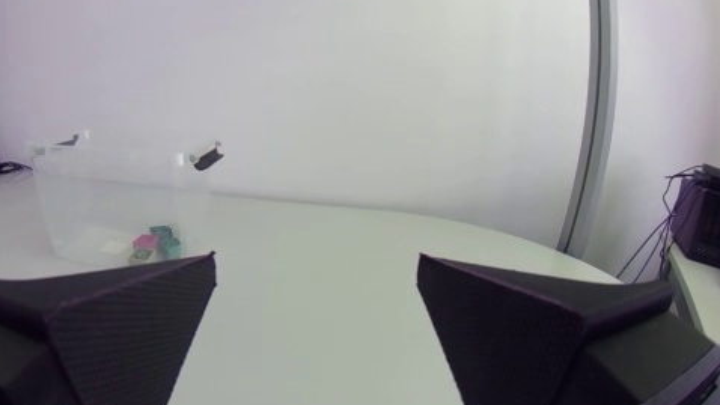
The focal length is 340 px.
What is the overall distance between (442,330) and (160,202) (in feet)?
1.23

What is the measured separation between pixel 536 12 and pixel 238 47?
2.536 feet

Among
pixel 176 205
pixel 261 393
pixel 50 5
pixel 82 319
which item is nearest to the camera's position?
pixel 82 319

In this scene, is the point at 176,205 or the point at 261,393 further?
the point at 176,205

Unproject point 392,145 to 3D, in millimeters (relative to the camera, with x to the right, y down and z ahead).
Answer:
(77, -133, 795)

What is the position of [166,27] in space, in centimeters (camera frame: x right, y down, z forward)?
(-46.0, -42.0, 65.1)

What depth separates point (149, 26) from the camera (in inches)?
25.32

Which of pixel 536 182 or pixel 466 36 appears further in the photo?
pixel 536 182

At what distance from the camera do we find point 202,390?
0.25 meters

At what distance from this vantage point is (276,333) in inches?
13.79

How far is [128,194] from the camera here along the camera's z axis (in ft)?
1.14

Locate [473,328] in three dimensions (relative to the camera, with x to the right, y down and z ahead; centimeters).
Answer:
(2.8, 3.1, 7.7)

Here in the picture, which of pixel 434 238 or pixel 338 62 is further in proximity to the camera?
pixel 338 62

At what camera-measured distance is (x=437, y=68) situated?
74.9 cm

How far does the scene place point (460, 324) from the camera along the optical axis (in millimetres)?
83

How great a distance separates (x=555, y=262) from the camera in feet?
1.97

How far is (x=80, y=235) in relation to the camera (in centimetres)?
36.1

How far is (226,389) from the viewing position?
0.26m

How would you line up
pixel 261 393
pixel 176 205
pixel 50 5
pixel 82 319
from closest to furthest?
pixel 82 319
pixel 261 393
pixel 176 205
pixel 50 5

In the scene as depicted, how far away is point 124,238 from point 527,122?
90.7cm

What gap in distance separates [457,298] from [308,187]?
2.424 ft

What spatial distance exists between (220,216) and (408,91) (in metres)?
0.50

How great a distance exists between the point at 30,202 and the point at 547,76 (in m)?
1.32
